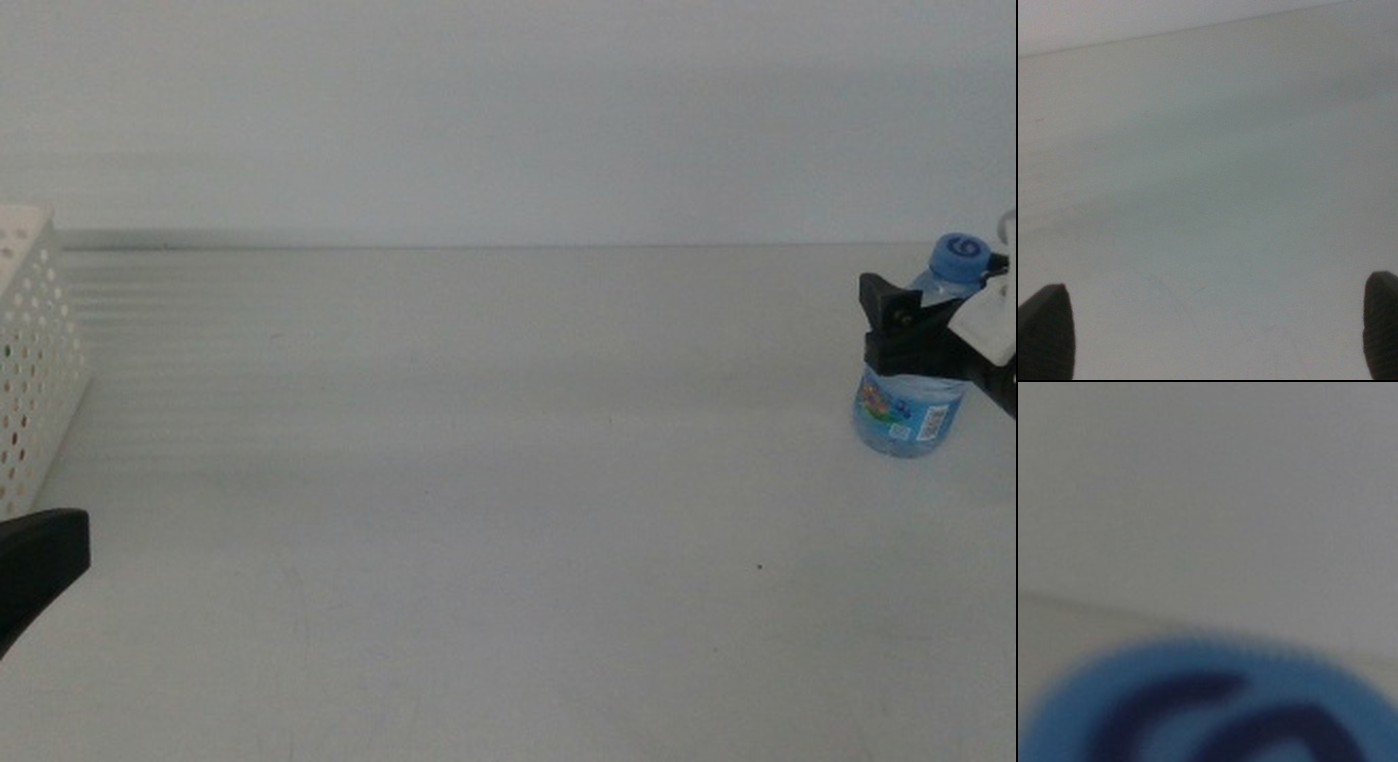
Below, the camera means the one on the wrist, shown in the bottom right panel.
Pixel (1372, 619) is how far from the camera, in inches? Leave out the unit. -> 13.5
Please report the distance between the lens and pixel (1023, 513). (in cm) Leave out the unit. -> 33.2
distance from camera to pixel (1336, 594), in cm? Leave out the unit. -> 33.9
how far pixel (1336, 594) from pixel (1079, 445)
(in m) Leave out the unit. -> 0.106
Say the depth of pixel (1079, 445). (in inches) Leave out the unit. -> 12.4
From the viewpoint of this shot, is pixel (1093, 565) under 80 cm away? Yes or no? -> yes
